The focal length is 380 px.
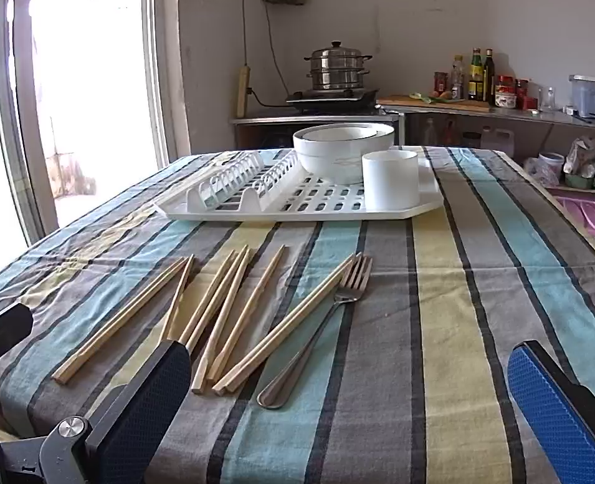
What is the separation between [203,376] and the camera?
0.757ft

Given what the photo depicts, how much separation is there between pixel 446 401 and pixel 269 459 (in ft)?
0.34

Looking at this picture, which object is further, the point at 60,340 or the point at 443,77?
the point at 443,77

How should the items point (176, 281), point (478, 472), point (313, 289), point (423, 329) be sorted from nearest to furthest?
point (478, 472), point (423, 329), point (313, 289), point (176, 281)

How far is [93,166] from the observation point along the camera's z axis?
116.92 inches

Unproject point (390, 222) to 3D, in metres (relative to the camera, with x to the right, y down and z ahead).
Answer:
(0.106, -0.022, 0.432)

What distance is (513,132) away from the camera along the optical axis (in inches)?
59.39

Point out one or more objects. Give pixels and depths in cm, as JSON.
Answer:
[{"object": "rack", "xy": [299, 199], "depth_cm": 51.3}]

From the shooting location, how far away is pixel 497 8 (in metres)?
1.35

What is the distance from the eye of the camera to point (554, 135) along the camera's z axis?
1.46 m

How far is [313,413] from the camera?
0.662 ft

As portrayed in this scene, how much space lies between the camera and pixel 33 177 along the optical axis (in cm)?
95.1

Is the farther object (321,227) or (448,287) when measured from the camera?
(321,227)

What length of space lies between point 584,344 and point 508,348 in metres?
0.06

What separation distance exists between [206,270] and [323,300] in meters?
0.13

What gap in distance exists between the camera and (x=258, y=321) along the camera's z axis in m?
0.29

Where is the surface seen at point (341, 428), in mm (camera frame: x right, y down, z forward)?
(21, 100, 188)

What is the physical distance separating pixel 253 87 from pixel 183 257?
1.51 m
